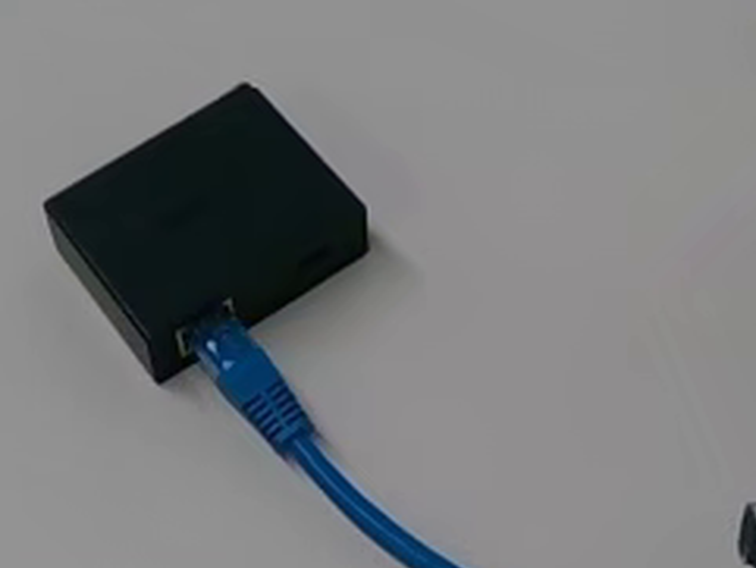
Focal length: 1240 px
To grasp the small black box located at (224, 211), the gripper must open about 54 millimeters.
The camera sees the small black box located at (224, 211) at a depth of 247 millimeters.
